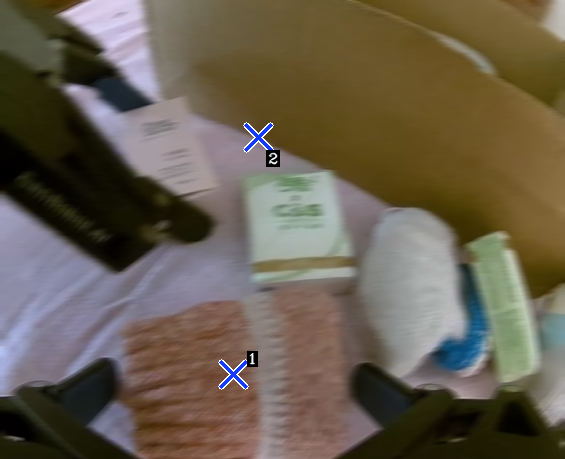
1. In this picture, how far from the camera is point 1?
Somewhere near 11.0 cm.
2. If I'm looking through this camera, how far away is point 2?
23.3 cm or so.
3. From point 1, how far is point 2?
roughly 16.3 cm
